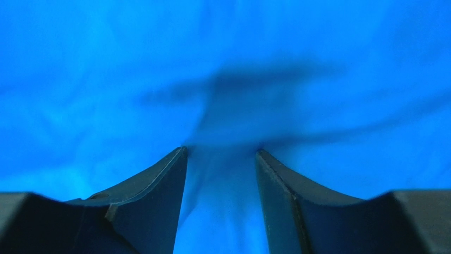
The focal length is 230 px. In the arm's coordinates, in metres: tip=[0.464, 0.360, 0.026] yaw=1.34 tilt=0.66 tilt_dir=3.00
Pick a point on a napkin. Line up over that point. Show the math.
Napkin: pixel (106, 63)
Going straight down, the gripper lands at: (221, 151)
Offset right in the picture ≈ -0.073 m
Offset up in the picture ≈ 0.057 m
Picture right, in the arm's axes = (cos(yaw), sin(yaw)) = (cos(1.34), sin(1.34)) = (0.229, 0.973)
Picture up, in the arm's axes = (-sin(yaw), cos(yaw)) = (-0.973, 0.229)
Move = offset right × picture right + offset up × picture up = -0.073 × (0.229, 0.973) + 0.057 × (-0.973, 0.229) = (-0.072, -0.058) m
Goal = tip + move = (0.464, 0.360) + (-0.072, -0.058) = (0.392, 0.302) m
Length of the move = √((-0.072)² + (-0.058)²) = 0.092 m
Lined up already (within 0.02 m)? 0.092 ≥ 0.02, so no
